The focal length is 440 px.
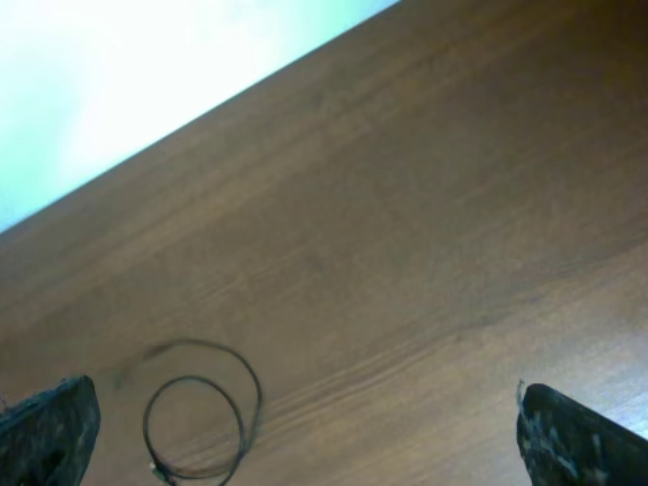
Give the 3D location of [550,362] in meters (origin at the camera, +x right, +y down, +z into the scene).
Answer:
(0.235, 0.124, 0.459)

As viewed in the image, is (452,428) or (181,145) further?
(181,145)

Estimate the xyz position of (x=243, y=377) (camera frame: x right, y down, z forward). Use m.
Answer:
(-0.094, 0.156, 0.508)

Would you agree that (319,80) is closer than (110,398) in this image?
No

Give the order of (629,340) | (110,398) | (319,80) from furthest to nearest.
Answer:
(319,80), (110,398), (629,340)

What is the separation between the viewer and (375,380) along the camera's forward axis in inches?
19.02

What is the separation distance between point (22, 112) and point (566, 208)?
611 millimetres

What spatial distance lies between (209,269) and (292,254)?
0.107 meters

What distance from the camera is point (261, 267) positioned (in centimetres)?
53.7

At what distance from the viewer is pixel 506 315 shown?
18.78 inches

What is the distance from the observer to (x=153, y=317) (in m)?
0.545

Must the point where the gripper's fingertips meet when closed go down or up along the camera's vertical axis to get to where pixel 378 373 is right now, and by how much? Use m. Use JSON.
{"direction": "down", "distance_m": 0.109}

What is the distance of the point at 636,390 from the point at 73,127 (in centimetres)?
68.2

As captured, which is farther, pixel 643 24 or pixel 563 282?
pixel 643 24

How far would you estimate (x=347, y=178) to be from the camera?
54.7 centimetres

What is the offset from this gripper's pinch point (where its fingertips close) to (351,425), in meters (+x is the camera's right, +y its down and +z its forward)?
(0.033, 0.164, 0.381)

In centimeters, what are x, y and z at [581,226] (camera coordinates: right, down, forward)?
(28.3, -1.9, 48.7)

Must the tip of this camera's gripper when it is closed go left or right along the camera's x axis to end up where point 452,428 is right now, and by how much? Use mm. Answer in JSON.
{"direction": "right", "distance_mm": 137}

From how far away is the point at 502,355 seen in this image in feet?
1.535

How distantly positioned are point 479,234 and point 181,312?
0.369 metres

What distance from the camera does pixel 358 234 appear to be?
0.526 metres

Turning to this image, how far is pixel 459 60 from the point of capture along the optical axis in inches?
22.07

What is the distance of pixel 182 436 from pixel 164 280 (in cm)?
18.9

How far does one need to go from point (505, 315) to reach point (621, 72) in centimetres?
32.4

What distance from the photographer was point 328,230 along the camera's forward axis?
1.753ft

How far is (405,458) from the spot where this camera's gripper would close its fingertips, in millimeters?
421

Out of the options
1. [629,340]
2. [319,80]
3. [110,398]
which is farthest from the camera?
[319,80]
